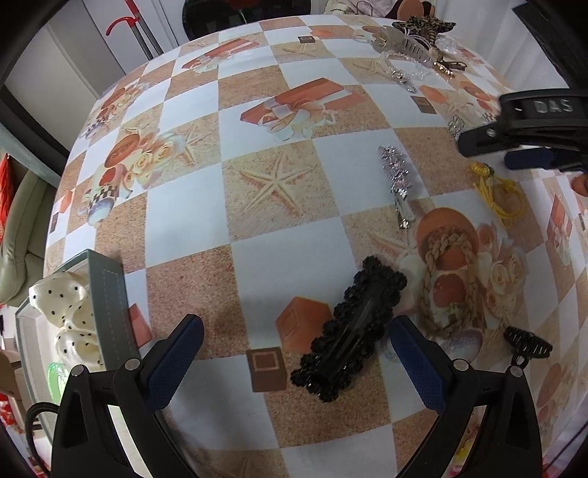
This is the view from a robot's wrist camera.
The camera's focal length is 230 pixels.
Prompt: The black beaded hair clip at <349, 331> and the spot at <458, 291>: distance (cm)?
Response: 7.5 cm

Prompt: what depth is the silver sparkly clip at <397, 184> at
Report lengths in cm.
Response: 13.3 cm

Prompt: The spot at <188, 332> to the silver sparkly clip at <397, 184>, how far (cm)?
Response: 14.8 cm

